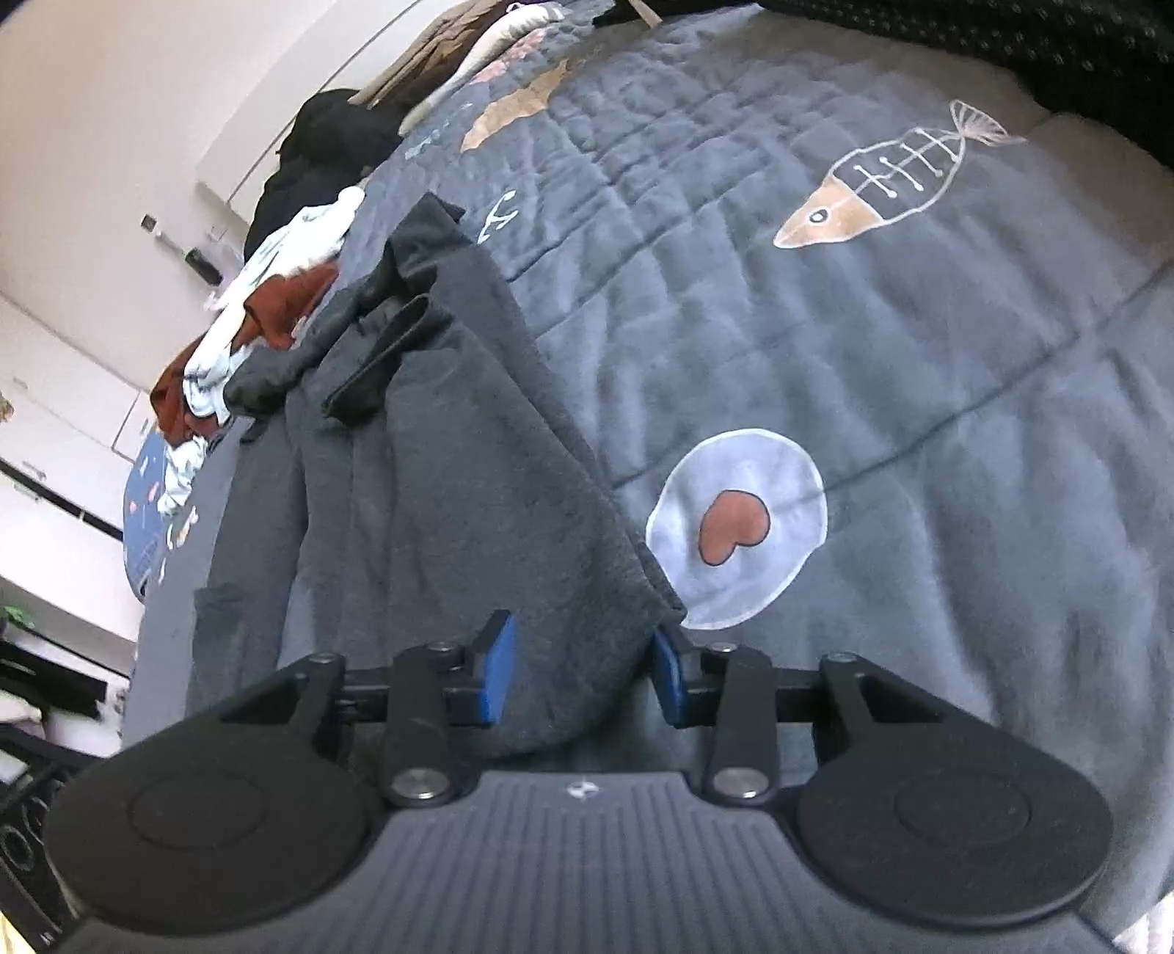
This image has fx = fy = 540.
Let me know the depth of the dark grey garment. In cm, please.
20.9 cm
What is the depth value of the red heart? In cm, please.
16.2 cm
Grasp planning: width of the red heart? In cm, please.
2.4 cm
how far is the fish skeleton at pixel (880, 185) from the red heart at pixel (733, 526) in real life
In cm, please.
15.9 cm
